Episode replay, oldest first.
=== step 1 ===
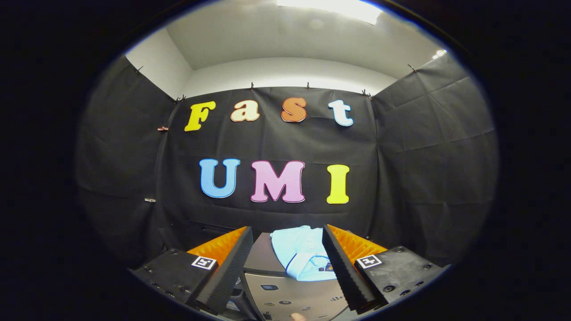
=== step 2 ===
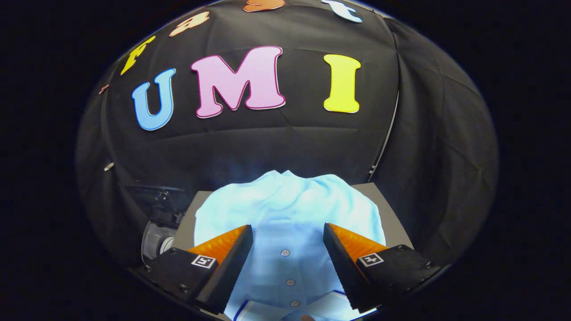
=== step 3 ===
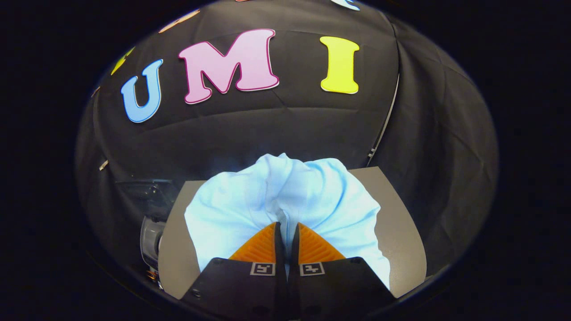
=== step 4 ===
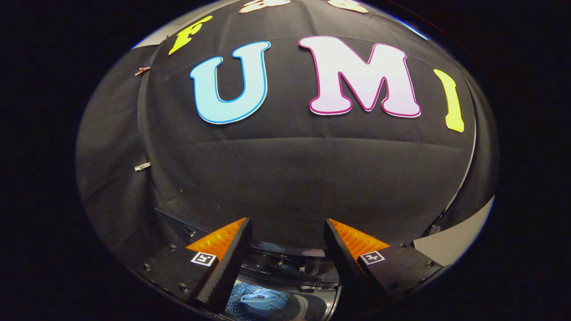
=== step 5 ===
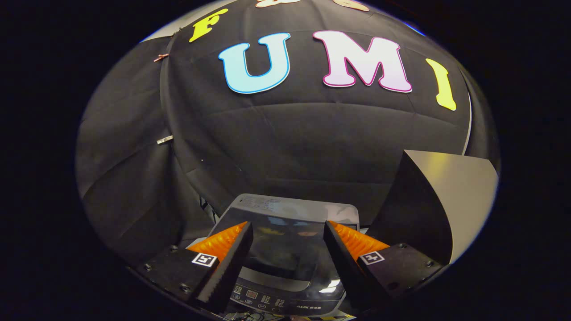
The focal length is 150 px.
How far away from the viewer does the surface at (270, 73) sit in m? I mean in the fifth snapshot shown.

0.437 m

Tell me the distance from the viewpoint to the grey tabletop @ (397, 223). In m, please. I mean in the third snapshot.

0.155 m

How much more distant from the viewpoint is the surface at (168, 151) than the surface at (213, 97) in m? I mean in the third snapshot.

0.101 m

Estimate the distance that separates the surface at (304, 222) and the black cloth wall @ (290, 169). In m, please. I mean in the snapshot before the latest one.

0.260 m

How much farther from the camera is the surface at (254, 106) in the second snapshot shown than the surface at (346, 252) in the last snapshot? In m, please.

0.392 m

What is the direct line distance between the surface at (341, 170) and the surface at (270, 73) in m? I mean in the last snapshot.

0.530 m

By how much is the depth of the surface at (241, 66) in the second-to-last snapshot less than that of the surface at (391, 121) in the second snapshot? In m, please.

0.215 m

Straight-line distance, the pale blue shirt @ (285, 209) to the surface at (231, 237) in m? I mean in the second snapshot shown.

0.093 m

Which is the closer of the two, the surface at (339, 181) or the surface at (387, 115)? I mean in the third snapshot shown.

the surface at (339, 181)

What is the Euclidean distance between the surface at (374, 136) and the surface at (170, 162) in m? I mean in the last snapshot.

1.129 m

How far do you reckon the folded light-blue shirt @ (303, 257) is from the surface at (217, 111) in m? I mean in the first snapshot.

1.283 m

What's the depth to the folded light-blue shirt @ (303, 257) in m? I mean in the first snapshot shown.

0.326 m

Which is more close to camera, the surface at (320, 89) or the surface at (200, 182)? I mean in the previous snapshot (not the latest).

the surface at (320, 89)

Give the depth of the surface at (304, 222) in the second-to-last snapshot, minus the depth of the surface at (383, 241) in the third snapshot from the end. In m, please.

0.389 m

